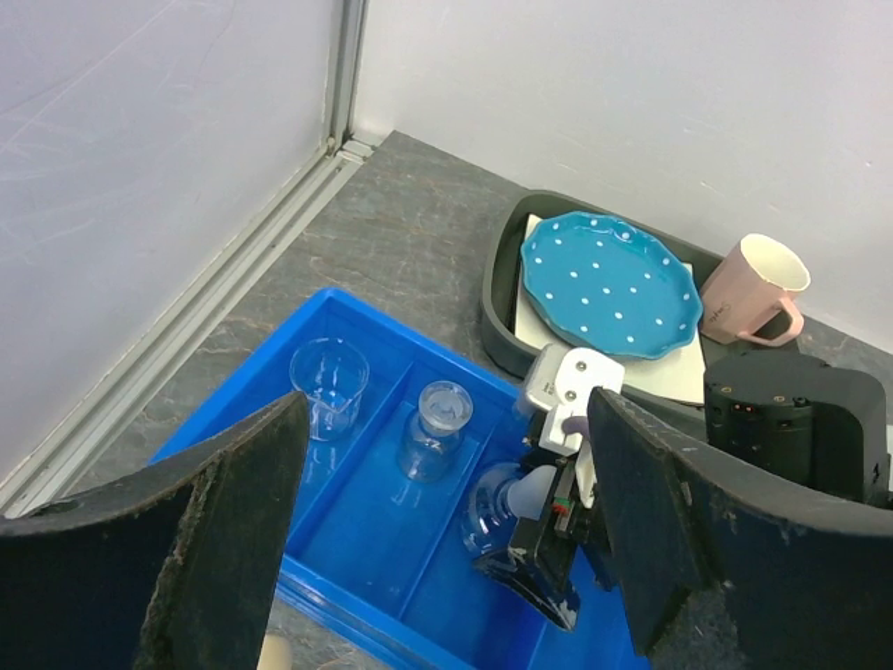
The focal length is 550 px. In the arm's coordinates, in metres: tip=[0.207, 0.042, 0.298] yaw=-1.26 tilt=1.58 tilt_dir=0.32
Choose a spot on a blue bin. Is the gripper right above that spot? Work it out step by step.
Blue bin: at (377, 561)
Spot straight below the gripper: (353, 604)
Gap right in the image ≈ 0.022 m
Gap up in the image ≈ 0.051 m
Image right, in the arm's axes = (cos(yaw), sin(yaw)) = (cos(-1.26), sin(-1.26)) = (0.306, -0.952)
Image up, in the arm's axes = (-sin(yaw), cos(yaw)) = (0.952, 0.306)
Move = gap right · image right + gap up · image up = 0.022 · (0.306, -0.952) + 0.051 · (0.952, 0.306) = (0.055, -0.005) m
Target = tip + move = (0.207, 0.042) + (0.055, -0.005) = (0.262, 0.037) m
Length of the move = √(0.055² + (-0.005)²) = 0.055 m
Lined up (within 0.02 m)? 0.055 ≥ 0.02, so no
